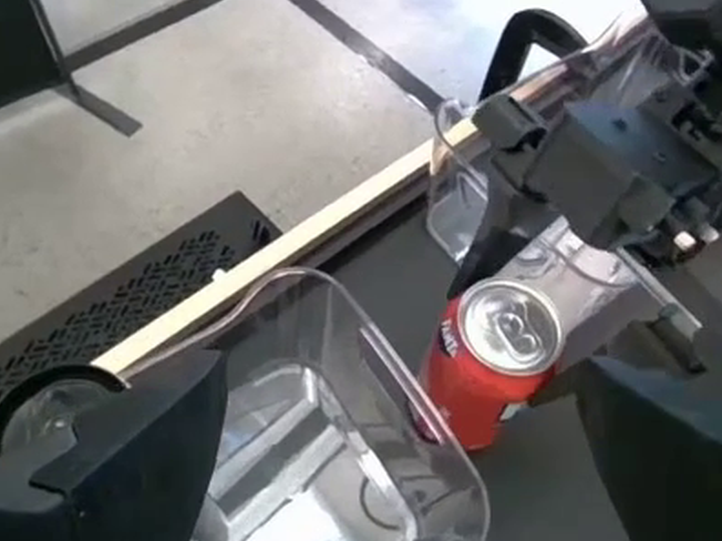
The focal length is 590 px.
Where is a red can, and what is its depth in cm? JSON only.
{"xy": [496, 350], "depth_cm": 28.9}
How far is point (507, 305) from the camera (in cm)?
30.0
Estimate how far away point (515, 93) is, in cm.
52.0
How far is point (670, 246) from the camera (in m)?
0.240
